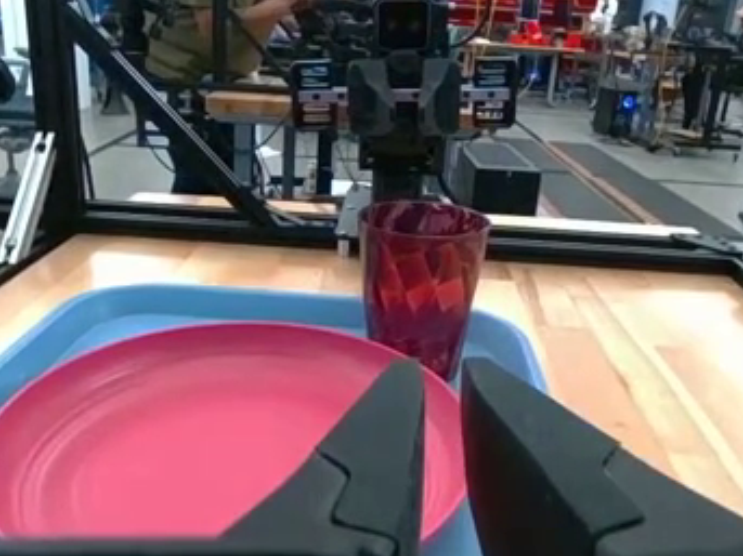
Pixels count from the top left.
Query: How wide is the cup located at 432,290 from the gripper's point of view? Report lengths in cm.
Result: About 7.4 cm.
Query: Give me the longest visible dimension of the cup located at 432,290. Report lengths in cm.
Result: Estimated 10.7 cm.
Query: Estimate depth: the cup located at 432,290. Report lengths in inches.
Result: Roughly 17.5 in.
